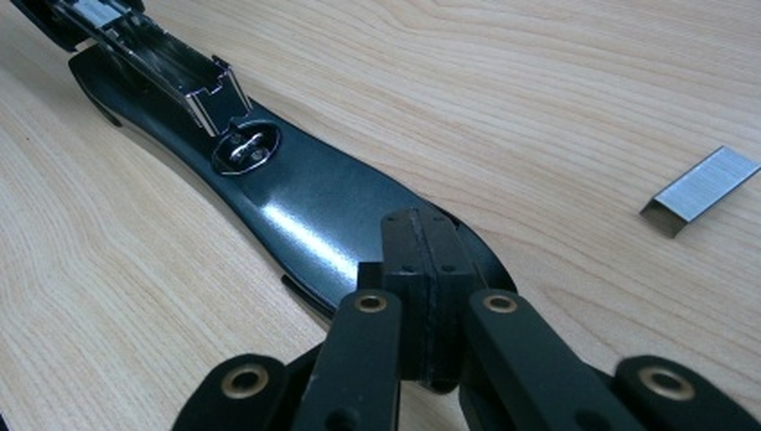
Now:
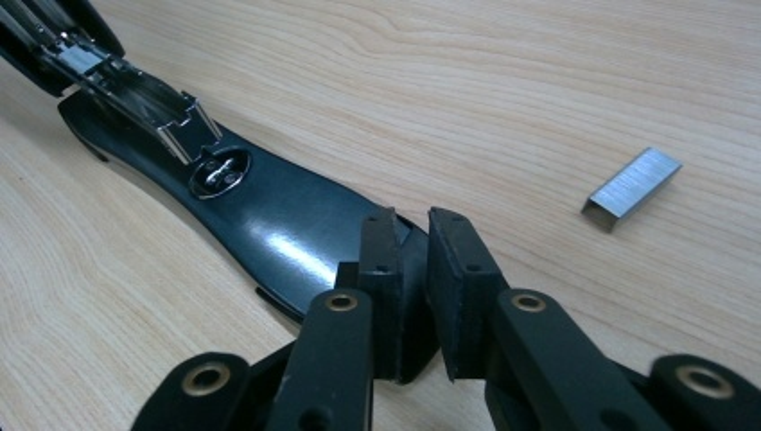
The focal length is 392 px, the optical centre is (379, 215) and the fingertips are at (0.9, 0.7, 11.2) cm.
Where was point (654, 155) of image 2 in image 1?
[728, 155]
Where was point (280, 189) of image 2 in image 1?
[313, 171]
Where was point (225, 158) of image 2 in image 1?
[252, 133]
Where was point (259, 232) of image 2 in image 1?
[288, 216]
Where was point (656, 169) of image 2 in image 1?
[730, 171]
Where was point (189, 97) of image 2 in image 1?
[221, 63]
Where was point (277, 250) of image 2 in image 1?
[308, 237]
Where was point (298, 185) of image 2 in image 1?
[332, 169]
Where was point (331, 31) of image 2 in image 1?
[364, 2]
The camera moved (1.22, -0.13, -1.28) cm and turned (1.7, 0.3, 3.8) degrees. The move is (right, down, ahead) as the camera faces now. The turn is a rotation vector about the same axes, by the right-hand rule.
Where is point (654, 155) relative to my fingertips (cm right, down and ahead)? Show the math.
In image 1: (728, 155)
Lens distortion: small
Corrected for the turn = (728, 155) rotated by (-1.7, -0.3, -3.8) degrees = (718, 144)
Shift in x = 718 - 654 = 64 px
Pixels from centre = 718 - 379 = 339 px
Depth = (focal length * move right - pixels from centre * move ahead) / shift = (392 * 1.22 - 339 * (-1.28)) / 64 = (478.24 - (-433.92)) / 64 = 912.16 / 64 = 14.3 cm
Right of the camera = (x - centre x) * depth / focal length = (654 - 379) * 14.3 / 392 = 10.0 cm
Down from the camera = (y - centre y) * depth / focal length = (155 - 215) * 14.3 / 392 = -2.2 cm
Offset = (right, down, depth) - fingertips = (10.0, -2.2, 14.3) - (0.9, 0.7, 11.2) = (9.1, -2.9, 3.1) cm
If I closed now, would that point be between the fingertips? no
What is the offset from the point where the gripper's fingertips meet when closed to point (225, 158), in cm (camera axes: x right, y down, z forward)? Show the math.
In image 1: (252, 133)
Lens distortion: small, but the shift is too small to rely on once the turn is undone
Depth by eye ~ 16.4 cm
Right of the camera = (x - centre x) * depth / focal length = (225 - 379) * 16.4 / 392 = -6.4 cm
Down from the camera = (y - centre y) * depth / focal length = (158 - 215) * 16.4 / 392 = -2.4 cm
Offset = (right, down, depth) - fingertips = (-6.4, -2.4, 16.4) - (0.9, 0.7, 11.2) = (-7.3, -3.1, 5.2) cm
If I closed now, would that point be between the fingertips? no
